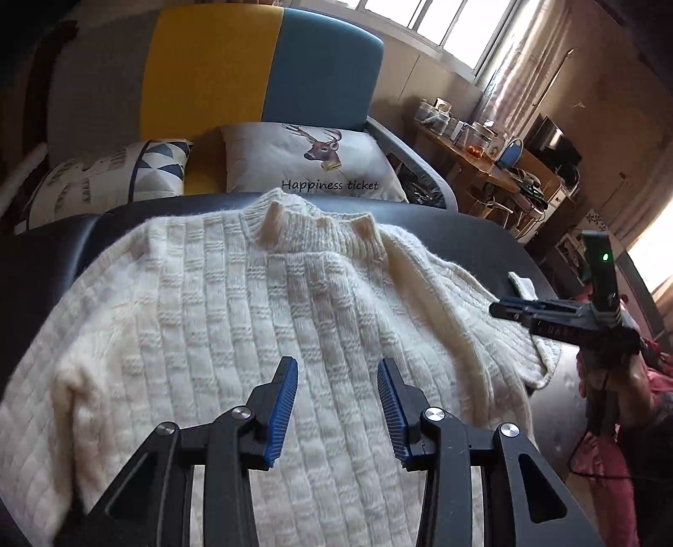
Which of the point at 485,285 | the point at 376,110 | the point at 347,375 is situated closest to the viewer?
the point at 347,375

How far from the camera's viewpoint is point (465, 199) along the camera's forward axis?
1.019 metres

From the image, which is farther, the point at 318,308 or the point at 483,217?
the point at 483,217

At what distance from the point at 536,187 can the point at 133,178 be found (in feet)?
6.712

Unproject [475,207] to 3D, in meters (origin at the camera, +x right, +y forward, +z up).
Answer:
(0.654, 1.043, 0.403)

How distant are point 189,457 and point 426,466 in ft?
0.246

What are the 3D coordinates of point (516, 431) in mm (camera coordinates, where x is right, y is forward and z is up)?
(59, 60, -45)

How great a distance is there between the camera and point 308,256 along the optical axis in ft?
0.793

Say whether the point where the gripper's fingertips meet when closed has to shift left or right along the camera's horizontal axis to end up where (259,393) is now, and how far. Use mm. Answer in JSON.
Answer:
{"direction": "left", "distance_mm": 29}

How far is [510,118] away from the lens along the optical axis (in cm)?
95.7

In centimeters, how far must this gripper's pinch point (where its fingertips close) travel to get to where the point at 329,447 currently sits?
7.1

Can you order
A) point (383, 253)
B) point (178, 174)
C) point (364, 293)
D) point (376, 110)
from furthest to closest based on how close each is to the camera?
1. point (376, 110)
2. point (178, 174)
3. point (383, 253)
4. point (364, 293)

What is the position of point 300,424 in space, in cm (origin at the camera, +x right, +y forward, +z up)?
(-2.4, 15.8, -8.8)

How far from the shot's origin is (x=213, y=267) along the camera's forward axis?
0.683 feet

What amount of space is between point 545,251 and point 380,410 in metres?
2.735

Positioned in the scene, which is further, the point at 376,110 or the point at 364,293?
the point at 376,110

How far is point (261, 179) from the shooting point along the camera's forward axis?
1.748 ft

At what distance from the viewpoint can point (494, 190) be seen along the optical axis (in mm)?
1111

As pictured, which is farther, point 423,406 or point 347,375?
point 347,375

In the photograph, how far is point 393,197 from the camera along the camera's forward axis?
0.711 m

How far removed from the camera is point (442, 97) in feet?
3.309

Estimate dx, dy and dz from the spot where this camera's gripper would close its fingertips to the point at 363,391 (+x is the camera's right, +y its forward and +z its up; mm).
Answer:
(21, 58, -40)

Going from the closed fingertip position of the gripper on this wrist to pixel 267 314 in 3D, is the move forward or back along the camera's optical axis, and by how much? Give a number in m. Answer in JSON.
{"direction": "forward", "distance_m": 0.071}

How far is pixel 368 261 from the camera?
0.266 metres

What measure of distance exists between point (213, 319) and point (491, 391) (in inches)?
9.50

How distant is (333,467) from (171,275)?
19.6cm

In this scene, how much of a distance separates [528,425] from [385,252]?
0.239 metres
